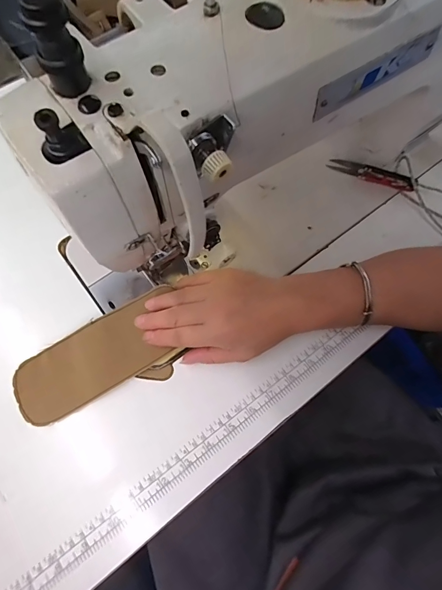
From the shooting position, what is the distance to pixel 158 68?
0.181m

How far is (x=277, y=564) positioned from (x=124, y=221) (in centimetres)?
39.1

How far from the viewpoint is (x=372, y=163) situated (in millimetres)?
401

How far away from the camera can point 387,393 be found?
50.2 centimetres

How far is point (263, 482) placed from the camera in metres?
0.414

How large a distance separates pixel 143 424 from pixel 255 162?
0.252 metres

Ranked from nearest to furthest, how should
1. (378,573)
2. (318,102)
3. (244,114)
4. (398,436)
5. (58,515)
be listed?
(244,114), (318,102), (378,573), (58,515), (398,436)

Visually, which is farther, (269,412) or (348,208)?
(348,208)

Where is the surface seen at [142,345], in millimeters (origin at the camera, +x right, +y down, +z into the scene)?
(-79, 51, 356)

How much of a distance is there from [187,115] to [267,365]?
252 millimetres

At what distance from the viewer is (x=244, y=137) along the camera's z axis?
0.669 ft

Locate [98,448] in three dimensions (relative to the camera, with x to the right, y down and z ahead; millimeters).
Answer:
(-115, 143, 330)

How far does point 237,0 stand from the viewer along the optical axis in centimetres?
19.8

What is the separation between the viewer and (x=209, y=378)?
0.347m

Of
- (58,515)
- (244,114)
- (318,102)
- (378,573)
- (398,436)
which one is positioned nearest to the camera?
(244,114)

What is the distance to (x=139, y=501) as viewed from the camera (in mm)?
314

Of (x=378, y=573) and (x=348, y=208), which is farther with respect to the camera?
(x=348, y=208)

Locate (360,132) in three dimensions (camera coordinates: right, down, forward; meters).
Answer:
(0.148, -0.172, 0.374)

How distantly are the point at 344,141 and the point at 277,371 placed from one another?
270 mm

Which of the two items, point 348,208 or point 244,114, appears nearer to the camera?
point 244,114

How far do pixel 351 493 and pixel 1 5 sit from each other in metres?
1.741

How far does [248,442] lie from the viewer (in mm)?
332

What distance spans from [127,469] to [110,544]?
58 millimetres
